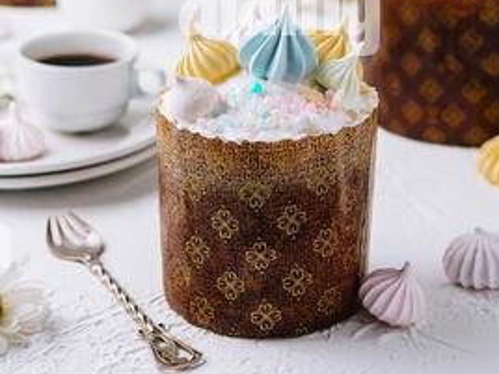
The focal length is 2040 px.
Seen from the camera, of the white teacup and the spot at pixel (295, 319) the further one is the white teacup.
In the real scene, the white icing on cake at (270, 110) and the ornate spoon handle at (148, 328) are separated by 0.103 m, point to point.
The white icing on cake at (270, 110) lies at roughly 0.824 m from the camera.
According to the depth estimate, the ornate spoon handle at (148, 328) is 0.834 m from the camera.
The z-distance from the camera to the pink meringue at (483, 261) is 0.876 m.
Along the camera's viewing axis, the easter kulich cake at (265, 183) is 0.813 m out.
